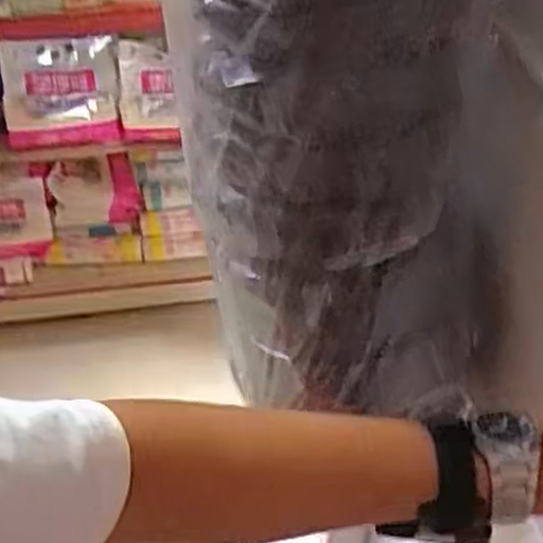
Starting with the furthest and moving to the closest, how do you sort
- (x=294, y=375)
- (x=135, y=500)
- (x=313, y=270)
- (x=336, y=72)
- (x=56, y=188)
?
(x=56, y=188) → (x=294, y=375) → (x=313, y=270) → (x=336, y=72) → (x=135, y=500)

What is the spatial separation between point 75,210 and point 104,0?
1.832 feet

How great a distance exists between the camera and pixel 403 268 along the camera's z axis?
64.2cm

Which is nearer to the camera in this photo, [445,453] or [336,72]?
[445,453]

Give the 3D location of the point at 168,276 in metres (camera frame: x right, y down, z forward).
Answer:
(-0.256, 0.012, 2.105)

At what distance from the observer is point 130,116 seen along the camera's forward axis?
6.097ft

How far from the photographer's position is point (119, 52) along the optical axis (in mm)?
1726

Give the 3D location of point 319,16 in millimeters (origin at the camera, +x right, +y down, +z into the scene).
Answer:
(28, -152, 520)

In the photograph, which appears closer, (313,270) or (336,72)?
(336,72)

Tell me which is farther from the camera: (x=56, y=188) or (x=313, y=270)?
(x=56, y=188)

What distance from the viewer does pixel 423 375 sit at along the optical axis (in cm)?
69.6

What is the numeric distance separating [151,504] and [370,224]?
0.259 meters

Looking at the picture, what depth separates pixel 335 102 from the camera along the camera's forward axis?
1.798 ft

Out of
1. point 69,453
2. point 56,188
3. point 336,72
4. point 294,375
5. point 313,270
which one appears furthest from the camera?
point 56,188

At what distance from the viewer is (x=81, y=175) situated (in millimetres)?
1963

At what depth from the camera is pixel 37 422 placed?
0.408m

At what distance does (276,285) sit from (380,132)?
132 mm

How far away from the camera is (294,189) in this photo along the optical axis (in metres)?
0.580

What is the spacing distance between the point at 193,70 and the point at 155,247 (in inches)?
60.73

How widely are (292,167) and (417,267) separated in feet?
0.454

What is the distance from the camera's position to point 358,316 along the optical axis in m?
0.642

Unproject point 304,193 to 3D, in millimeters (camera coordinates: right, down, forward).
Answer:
(22, -52, 579)

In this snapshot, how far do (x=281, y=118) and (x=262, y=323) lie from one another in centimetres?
16.9
